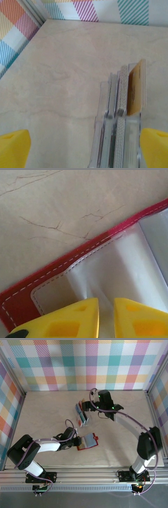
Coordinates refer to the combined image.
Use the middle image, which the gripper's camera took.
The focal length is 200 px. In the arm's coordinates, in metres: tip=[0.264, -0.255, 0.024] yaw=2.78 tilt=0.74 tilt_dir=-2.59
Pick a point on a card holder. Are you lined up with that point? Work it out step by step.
Card holder: at (97, 246)
Going straight down, the gripper lands at: (99, 305)
Gap right in the image ~ -0.001 m
Gap up in the image ~ 0.030 m
Image right, in the arm's axes = (cos(yaw), sin(yaw)) = (cos(2.78), sin(2.78)) = (-0.935, 0.354)
Image up, in the arm's axes = (-sin(yaw), cos(yaw)) = (-0.354, -0.935)
Move = gap right * image right + gap up * image up = -0.001 * (-0.935, 0.354) + 0.030 * (-0.354, -0.935) = (-0.010, -0.028) m
New position = tip + move = (0.264, -0.255) + (-0.010, -0.028) = (0.254, -0.283) m
Length of the move = sqrt((-0.010)**2 + (-0.028)**2) = 0.030 m
Lined up (within 0.02 m)? 0.030 >= 0.02, so no
